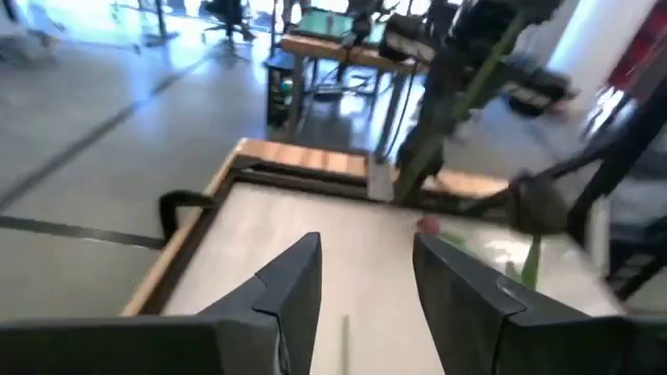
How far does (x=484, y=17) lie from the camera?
359 millimetres

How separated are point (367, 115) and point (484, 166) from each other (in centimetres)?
102.2

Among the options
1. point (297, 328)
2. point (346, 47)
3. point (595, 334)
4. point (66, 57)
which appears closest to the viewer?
point (595, 334)

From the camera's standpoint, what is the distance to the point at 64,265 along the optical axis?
1324 millimetres

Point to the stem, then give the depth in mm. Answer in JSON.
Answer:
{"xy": [491, 60], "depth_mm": 338}

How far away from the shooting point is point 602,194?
0.655 m

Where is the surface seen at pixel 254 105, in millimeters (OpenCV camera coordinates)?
(-697, -725, 2860)

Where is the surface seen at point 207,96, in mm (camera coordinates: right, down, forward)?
(-1091, -802, 2841)

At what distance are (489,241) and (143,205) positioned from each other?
1616 millimetres

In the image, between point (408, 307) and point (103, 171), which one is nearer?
point (408, 307)

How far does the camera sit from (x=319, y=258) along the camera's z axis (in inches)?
3.69

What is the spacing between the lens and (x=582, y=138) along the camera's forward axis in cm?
330.5

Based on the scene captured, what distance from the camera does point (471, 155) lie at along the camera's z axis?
106.89 inches

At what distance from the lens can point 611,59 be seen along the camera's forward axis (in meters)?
3.166

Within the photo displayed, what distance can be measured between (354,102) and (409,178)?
2.491m

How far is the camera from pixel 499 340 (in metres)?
0.060

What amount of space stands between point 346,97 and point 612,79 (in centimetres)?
258.3
